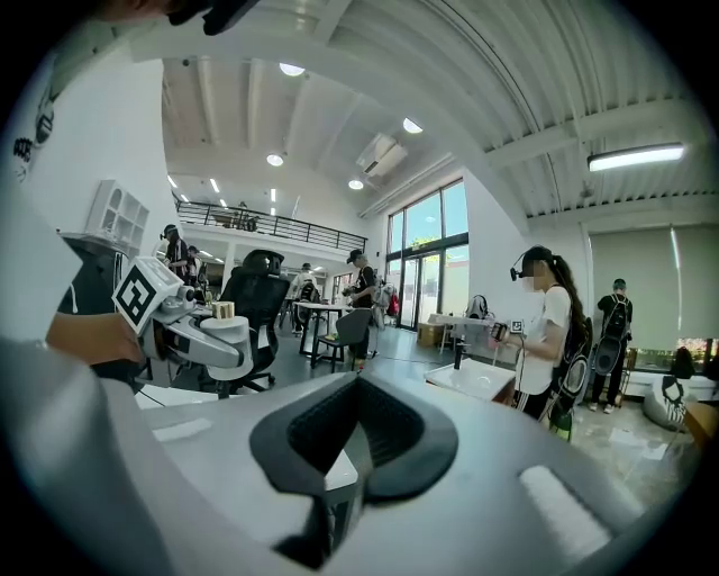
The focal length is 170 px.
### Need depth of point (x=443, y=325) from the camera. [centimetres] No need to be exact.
Maybe 344 cm.

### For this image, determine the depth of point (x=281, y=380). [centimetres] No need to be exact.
It's about 144 cm away.

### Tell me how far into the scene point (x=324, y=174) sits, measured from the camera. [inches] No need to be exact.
Looks like 226 in.

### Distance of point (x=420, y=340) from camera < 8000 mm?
Yes

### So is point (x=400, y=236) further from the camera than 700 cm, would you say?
No

